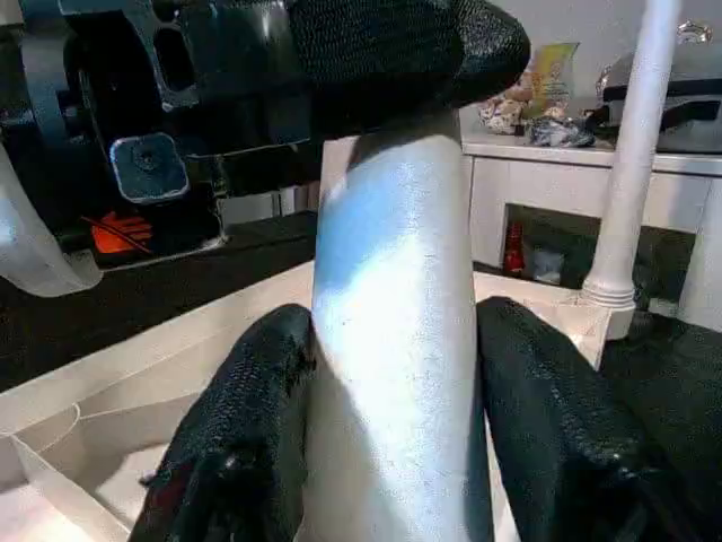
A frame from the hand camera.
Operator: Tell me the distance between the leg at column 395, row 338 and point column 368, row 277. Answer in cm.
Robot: The distance is about 1.5 centimetres.
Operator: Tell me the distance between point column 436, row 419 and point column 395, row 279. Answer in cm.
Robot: The distance is about 3.0 centimetres.
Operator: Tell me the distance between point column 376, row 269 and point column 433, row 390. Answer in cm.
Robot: The distance is about 2.8 centimetres.
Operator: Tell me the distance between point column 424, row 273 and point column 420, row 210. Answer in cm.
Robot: The distance is about 1.5 centimetres.
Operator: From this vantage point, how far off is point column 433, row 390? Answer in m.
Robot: Depth: 0.090 metres.
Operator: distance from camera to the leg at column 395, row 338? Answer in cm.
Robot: The leg at column 395, row 338 sits about 9.2 centimetres away.
